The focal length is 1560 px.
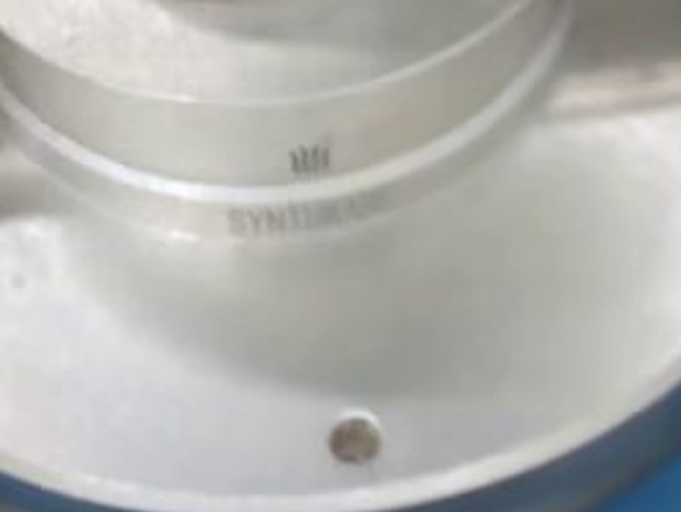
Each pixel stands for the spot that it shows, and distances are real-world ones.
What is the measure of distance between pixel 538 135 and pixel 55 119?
59 millimetres

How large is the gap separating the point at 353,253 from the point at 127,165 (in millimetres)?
29

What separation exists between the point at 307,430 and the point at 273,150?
3.2 centimetres

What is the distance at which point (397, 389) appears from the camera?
180 mm

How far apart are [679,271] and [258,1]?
59mm

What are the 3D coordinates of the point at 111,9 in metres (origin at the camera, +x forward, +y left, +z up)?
(0.172, 0.025, 0.027)

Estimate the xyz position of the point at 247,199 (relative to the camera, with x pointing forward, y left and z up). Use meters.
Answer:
(0.180, 0.011, 0.007)

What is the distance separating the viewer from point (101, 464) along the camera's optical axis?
0.572 ft

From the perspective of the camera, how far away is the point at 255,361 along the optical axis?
181 mm

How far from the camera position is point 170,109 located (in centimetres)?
17.0

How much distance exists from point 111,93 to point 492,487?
0.061 metres

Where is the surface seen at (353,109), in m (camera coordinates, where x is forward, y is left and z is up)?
(0.173, -0.001, 0.016)

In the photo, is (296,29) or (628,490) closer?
(296,29)

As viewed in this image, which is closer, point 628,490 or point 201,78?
point 201,78

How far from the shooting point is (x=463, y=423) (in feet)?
0.586

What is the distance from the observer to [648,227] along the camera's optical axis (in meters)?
0.190

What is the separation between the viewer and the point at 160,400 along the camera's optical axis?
17.8 centimetres

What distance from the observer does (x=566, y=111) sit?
196mm

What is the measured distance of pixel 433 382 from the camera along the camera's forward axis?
0.593 feet
